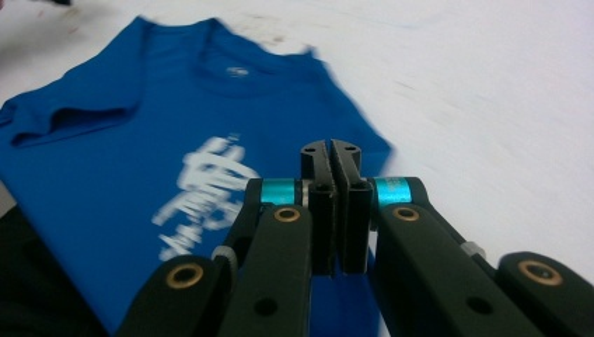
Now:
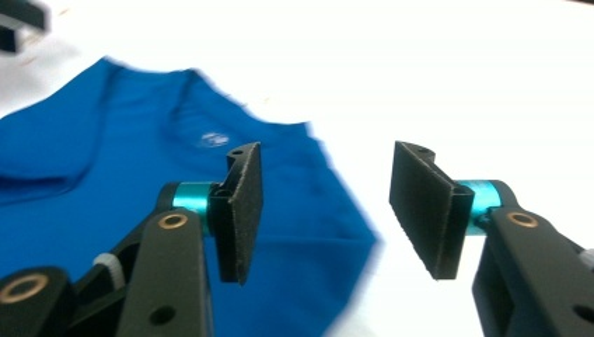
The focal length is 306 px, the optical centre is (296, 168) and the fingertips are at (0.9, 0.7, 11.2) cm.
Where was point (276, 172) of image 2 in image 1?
[289, 91]
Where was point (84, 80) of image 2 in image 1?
[125, 38]
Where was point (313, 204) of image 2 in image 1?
[320, 109]
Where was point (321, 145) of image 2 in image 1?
[325, 65]
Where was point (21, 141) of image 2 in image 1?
[85, 87]
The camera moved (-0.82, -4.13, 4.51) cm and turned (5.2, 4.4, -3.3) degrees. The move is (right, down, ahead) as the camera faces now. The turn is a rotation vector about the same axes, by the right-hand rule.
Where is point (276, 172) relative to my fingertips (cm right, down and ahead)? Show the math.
Match in image 1: (289, 91)
Lens distortion: small
Corrected for the turn = (289, 91) rotated by (-5.2, -4.4, 3.3) degrees = (269, 119)
Shift in y = 119 - 172 = -53 px
Pixels from centre = 119 - 168 = -49 px
Depth = (focal length × move down - pixels from centre × move ahead) / shift = (306 × (-4.13) - (-49) × 4.51) / (-53) = (-1263.78 - (-220.99)) / (-53) = -1042.79 / (-53) = 19.7 cm
Right of the camera = (x - centre x) × depth / focal length = (276 - 296) × 19.7 / 306 = -1.3 cm
Down from the camera = (y - centre y) × depth / focal length = (172 - 168) × 19.7 / 306 = 0.3 cm
From the fingertips = (right, down, depth) - fingertips = (-1.3, 0.3, 19.7) - (0.9, 0.7, 11.2) = (-2.2, -0.4, 8.5) cm
Between the fingers? no
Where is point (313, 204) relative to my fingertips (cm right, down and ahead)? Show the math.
Match in image 1: (320, 109)
Lens distortion: small
Corrected for the turn = (320, 109) rotated by (-5.2, -4.4, 3.3) degrees = (299, 138)
Shift in y = 138 - 204 = -66 px
Pixels from centre = 138 - 168 = -30 px
Depth = (focal length × move down - pixels from centre × move ahead) / shift = (306 × (-4.13) - (-30) × 4.51) / (-66) = (-1263.78 - (-135.3)) / (-66) = -1128.48 / (-66) = 17.1 cm
Right of the camera = (x - centre x) × depth / focal length = (313 - 296) × 17.1 / 306 = 1.0 cm
Down from the camera = (y - centre y) × depth / focal length = (204 - 168) × 17.1 / 306 = 2.0 cm
From the fingertips = (right, down, depth) - fingertips = (1.0, 2.0, 17.1) - (0.9, 0.7, 11.2) = (0.1, 1.3, 5.9) cm
Between the fingers? no
